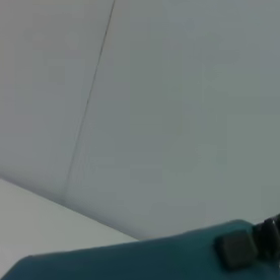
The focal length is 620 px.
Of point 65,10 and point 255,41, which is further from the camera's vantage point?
point 65,10

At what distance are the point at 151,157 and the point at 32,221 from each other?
196mm

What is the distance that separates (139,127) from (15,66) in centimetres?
25.2

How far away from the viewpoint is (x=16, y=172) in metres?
1.030

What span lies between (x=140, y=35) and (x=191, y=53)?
88 millimetres

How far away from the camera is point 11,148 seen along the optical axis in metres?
1.035

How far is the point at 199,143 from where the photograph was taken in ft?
2.877

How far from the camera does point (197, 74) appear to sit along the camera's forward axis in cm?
88.0

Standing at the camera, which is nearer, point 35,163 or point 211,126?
point 211,126

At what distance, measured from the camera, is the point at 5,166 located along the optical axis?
40.96 inches

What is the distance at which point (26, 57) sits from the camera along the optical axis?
1.024 metres

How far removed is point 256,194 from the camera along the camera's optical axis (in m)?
0.836

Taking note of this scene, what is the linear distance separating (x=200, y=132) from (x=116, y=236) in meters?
0.193

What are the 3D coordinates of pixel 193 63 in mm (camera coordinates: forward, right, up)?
(884, 76, 109)

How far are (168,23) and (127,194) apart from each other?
0.850 ft

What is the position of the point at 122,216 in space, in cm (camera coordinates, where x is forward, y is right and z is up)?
(93.5, -2.7, -11.7)

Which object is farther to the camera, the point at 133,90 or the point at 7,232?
the point at 133,90

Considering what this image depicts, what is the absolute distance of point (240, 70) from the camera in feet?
2.790

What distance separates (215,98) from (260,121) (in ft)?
0.240

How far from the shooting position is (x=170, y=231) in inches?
35.17

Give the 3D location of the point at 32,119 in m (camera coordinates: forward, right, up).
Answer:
(1.017, -0.176, 0.034)
